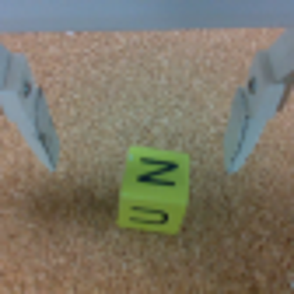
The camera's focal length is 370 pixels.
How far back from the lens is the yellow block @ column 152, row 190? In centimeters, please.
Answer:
18.7
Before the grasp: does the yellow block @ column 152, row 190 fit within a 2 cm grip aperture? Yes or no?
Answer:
no
